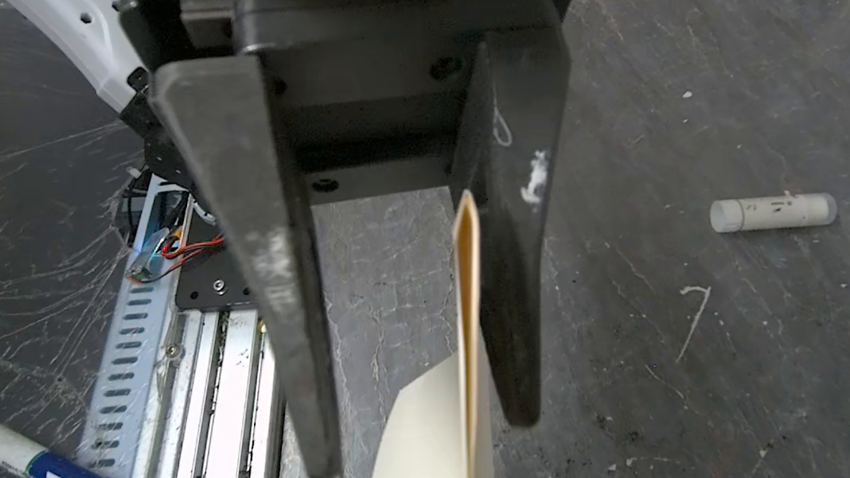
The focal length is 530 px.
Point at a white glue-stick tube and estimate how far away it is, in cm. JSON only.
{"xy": [777, 210], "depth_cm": 44.3}
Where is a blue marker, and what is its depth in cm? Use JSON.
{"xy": [13, 452], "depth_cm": 34.4}
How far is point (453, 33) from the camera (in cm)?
12.3
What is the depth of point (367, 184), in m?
0.160
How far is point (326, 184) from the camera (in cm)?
15.8
